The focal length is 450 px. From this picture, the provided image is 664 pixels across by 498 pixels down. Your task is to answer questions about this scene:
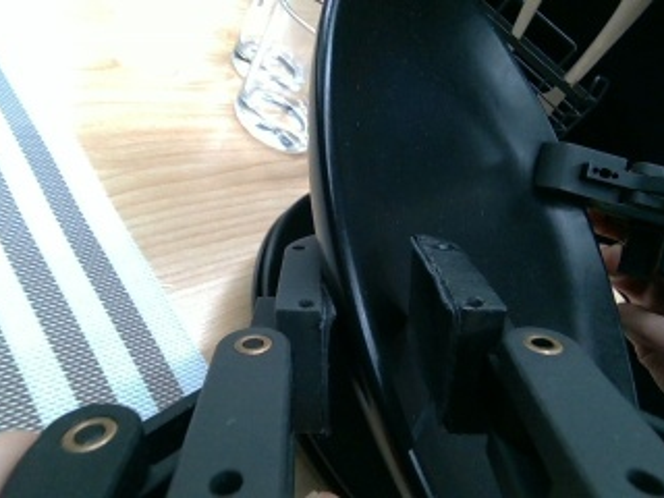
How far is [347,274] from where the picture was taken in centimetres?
8.2

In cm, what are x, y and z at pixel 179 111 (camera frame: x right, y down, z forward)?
(-9.7, -8.8, 28.6)

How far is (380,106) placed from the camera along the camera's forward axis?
15.8 cm

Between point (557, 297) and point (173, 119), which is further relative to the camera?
point (173, 119)

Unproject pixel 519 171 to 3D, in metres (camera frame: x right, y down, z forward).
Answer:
(0.091, -0.038, 0.217)

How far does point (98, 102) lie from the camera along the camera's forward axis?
251 mm

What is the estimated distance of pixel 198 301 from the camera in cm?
20.2

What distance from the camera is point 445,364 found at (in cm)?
8.0

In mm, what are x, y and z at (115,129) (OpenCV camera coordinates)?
(-118, -65, 243)

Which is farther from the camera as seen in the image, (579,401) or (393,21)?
(393,21)

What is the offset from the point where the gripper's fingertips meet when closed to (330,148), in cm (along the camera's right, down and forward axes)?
(-0.9, -2.7, -2.5)

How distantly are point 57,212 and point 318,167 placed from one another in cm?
15.5

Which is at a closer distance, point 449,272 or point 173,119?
point 449,272

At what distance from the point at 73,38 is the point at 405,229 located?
25.5 cm

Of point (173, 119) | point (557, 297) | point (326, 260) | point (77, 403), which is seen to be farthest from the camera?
point (173, 119)

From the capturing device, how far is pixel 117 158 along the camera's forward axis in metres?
0.231

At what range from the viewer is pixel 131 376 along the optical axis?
0.541 feet

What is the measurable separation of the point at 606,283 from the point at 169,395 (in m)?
0.208

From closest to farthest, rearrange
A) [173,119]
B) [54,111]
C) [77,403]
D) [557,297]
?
[77,403] → [557,297] → [54,111] → [173,119]

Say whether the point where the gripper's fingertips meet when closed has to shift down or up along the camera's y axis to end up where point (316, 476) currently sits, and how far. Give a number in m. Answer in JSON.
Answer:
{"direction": "down", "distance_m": 0.082}

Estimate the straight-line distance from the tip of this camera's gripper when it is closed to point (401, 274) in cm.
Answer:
2.2

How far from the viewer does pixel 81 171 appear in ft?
0.700

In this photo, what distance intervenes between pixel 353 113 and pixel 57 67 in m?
0.208

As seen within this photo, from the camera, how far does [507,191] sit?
0.686 ft

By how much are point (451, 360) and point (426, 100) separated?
133mm

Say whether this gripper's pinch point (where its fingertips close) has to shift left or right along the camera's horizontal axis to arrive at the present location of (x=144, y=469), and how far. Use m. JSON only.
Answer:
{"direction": "left", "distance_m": 0.033}

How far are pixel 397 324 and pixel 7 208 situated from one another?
0.166 m
